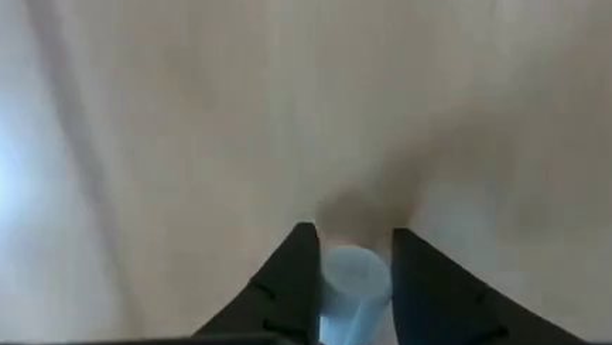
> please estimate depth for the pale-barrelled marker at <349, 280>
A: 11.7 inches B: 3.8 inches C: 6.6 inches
B
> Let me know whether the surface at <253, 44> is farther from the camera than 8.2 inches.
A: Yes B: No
B
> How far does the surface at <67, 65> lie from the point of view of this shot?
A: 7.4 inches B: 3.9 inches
B
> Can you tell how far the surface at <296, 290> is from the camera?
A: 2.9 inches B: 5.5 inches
A
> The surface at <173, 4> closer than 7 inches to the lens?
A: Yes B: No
A
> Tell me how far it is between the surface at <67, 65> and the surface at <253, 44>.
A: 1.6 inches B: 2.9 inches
A
